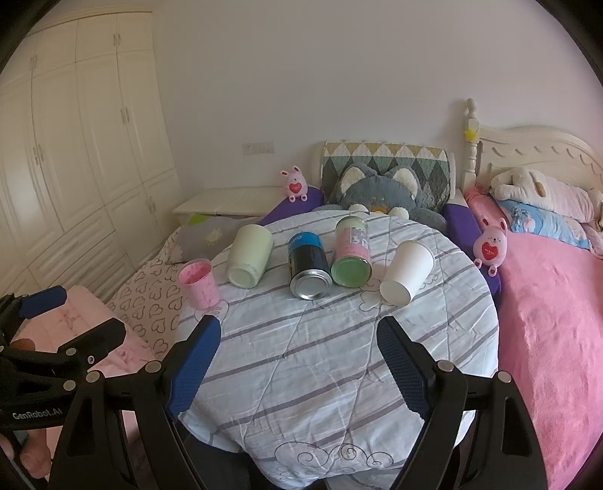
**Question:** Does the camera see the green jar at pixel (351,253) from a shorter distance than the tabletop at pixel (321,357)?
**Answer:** no

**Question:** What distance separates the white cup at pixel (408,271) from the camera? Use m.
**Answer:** Its depth is about 0.314 m.

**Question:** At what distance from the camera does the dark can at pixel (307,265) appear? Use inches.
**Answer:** Maybe 13.7 in.

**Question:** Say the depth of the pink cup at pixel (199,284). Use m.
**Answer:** 0.331 m from the camera.

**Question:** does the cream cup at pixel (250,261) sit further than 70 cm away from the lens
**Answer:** no

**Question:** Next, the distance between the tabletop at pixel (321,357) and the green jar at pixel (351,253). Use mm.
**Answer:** The distance is about 161 mm.

